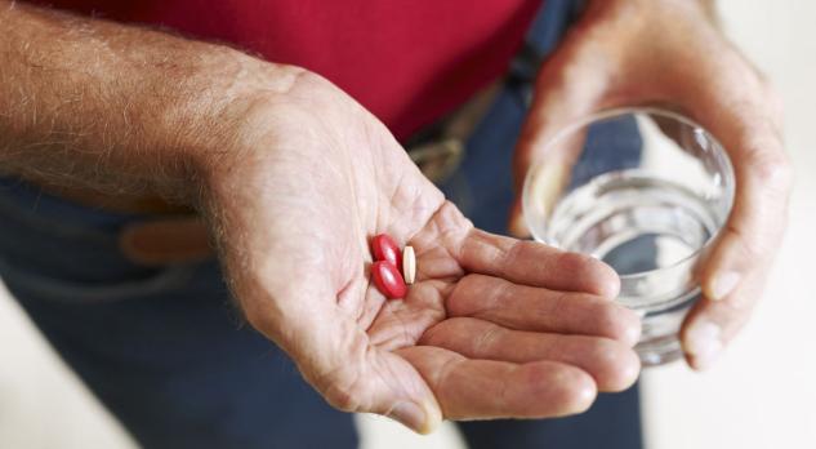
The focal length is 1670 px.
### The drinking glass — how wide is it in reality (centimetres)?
7.6 cm

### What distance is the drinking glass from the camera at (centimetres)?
64.0 cm

